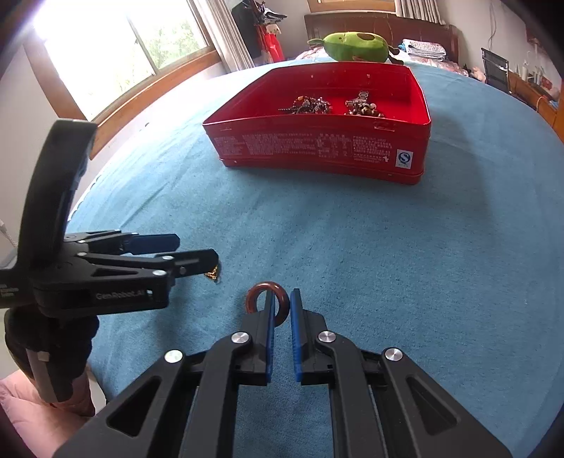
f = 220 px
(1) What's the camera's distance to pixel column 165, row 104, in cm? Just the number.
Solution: 123
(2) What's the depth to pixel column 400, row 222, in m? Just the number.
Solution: 0.17
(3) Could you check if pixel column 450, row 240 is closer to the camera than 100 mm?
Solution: no
